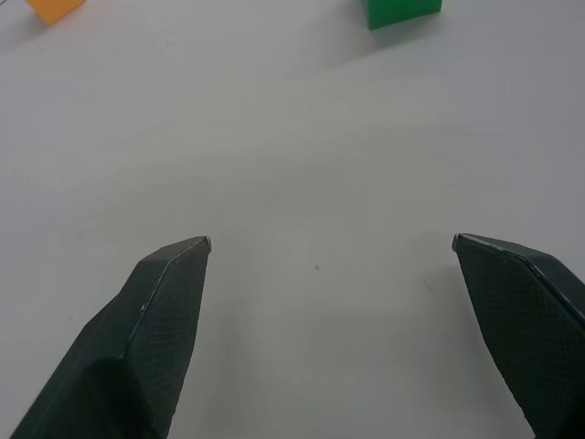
**At what distance from the camera does point (397,250) appear (mm)? Number only.**
107

**I want to know how far point (416,307) is from the camera. (Unit: mm) Number only.**
99

**From the viewpoint of this shot, is point (479,312) under 40 mm away?**
No.

**Along the viewing direction, how far away is point (500,327) (mm)? Number only.**
80

